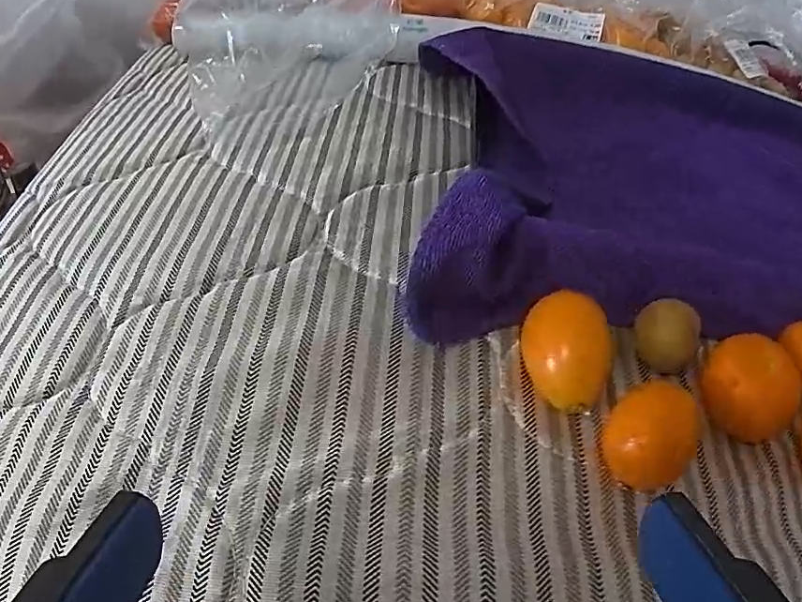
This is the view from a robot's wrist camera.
### How wide do my fingers need to spread to hold the yellow fruit located at (565, 330)? Give it in metres. Format: JSON
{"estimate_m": 0.031}

### Which object, the yellow fruit located at (565, 330) or the purple towel located at (623, 178), has more distance to the camera? Format: JSON
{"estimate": "purple towel"}

